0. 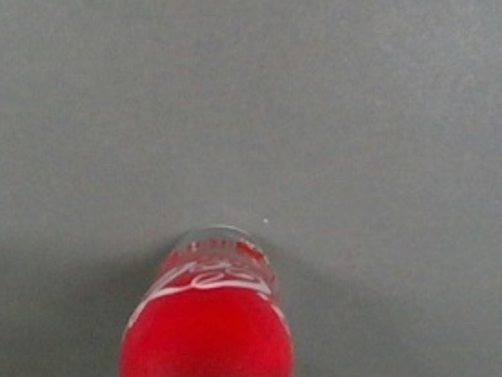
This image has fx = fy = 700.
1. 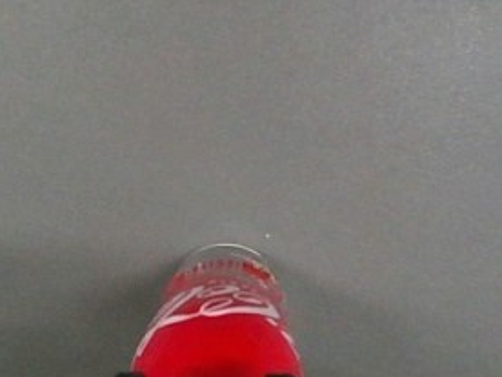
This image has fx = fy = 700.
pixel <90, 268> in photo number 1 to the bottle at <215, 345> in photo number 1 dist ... 136 mm
